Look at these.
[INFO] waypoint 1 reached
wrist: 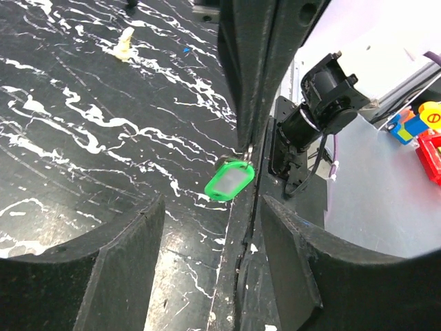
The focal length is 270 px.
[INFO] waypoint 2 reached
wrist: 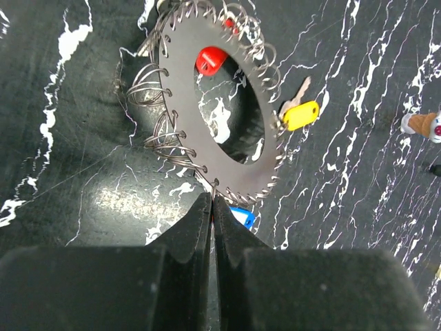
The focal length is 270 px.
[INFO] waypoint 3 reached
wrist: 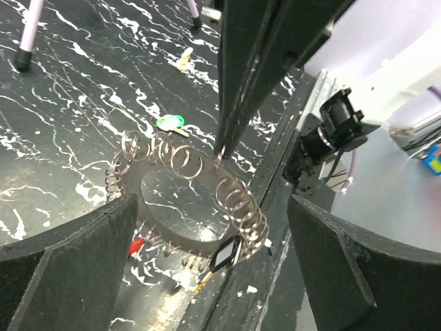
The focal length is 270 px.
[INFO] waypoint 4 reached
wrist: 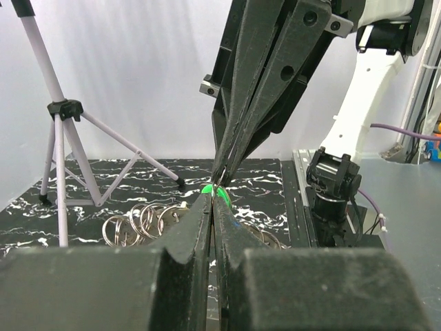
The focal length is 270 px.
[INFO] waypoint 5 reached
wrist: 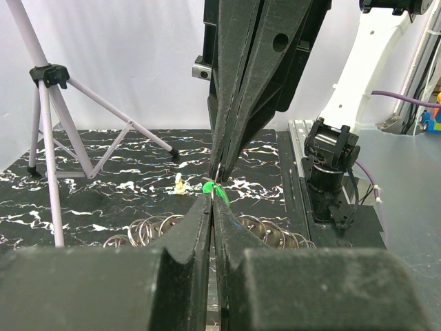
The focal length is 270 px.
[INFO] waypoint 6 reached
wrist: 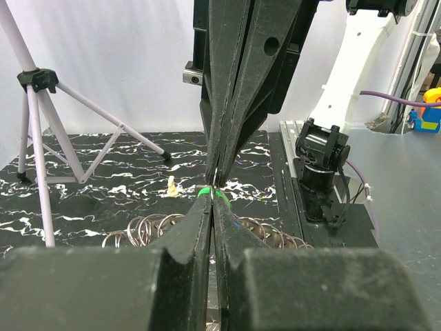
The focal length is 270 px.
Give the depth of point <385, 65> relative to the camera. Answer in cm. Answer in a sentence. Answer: The estimated depth of point <385, 65> from the camera is 67.6 centimetres.
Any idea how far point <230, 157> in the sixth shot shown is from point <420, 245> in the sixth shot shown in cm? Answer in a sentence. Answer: The estimated distance from point <420, 245> in the sixth shot shown to point <230, 157> in the sixth shot shown is 46.6 centimetres.
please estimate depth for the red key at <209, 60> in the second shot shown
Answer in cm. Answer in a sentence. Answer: The camera's distance to the red key at <209, 60> in the second shot shown comes out to 20.9 centimetres.
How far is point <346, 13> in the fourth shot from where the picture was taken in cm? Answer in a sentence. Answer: Measured from the camera, point <346, 13> in the fourth shot is 17.2 centimetres away.
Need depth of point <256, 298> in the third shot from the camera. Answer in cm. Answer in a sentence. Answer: Seen from the camera, point <256, 298> in the third shot lies at a depth of 37.6 centimetres.
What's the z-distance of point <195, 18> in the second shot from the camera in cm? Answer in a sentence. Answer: The photo places point <195, 18> in the second shot at a depth of 18.7 centimetres.
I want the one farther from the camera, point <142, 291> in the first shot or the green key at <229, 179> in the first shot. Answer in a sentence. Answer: Given point <142, 291> in the first shot and the green key at <229, 179> in the first shot, the farther one from the lens is the green key at <229, 179> in the first shot.
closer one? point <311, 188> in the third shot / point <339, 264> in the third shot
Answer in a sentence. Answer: Of point <339, 264> in the third shot and point <311, 188> in the third shot, the one nearer the lens is point <339, 264> in the third shot.
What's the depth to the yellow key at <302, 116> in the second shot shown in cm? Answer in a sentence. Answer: The camera depth at the yellow key at <302, 116> in the second shot shown is 27.2 centimetres.
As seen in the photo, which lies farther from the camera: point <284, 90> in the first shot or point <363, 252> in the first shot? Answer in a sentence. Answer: For point <284, 90> in the first shot versus point <363, 252> in the first shot, the deeper object is point <284, 90> in the first shot.
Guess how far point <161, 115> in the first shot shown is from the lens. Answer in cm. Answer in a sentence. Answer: Point <161, 115> in the first shot shown sits 36.8 centimetres from the camera.
